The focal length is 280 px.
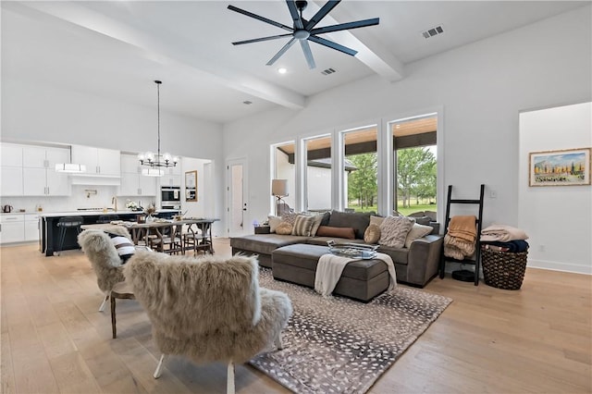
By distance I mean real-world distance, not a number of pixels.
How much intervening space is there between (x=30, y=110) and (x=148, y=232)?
125 inches

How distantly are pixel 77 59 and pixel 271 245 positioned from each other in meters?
4.23

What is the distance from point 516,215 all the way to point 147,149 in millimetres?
7248

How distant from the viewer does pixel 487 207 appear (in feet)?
13.1

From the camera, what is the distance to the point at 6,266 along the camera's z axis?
15.8ft

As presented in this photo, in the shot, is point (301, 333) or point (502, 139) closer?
point (301, 333)

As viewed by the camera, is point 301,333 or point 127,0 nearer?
point 301,333

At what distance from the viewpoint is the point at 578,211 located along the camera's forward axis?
4410 mm

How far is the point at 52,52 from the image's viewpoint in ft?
13.7

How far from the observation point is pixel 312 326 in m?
2.46

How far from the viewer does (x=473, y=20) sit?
3574mm

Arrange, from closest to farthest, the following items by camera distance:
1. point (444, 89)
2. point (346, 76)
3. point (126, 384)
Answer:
point (126, 384) → point (444, 89) → point (346, 76)

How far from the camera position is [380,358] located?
1.95 m

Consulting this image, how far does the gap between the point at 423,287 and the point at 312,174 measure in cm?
348

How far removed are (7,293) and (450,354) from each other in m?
4.87

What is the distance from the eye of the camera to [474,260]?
383 cm

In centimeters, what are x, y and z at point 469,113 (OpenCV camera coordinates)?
(257, -124, 414)

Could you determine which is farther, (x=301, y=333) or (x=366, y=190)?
(x=366, y=190)

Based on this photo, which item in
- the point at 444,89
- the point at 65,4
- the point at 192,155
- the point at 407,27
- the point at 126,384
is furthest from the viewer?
the point at 192,155

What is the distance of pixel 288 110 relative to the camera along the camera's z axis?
6.57 meters

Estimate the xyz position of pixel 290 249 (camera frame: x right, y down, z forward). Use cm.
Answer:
(-7, 70, 374)

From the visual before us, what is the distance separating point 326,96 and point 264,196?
2809mm

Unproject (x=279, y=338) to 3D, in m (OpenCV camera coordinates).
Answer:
(-0.12, 1.05, 2.08)
